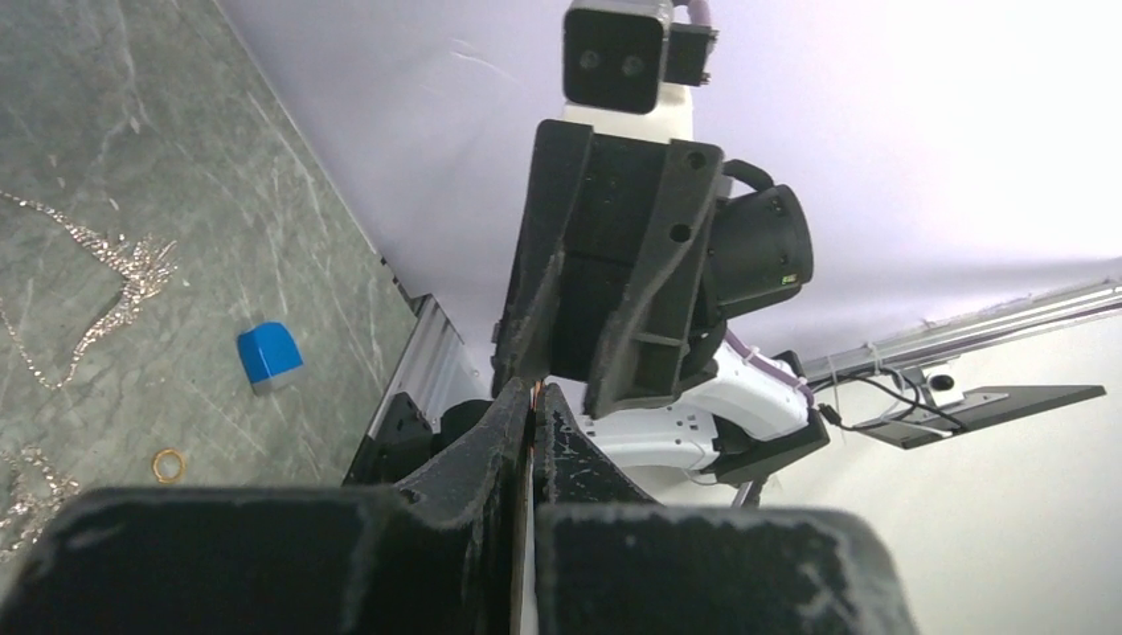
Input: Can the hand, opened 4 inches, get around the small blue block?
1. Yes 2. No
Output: 1
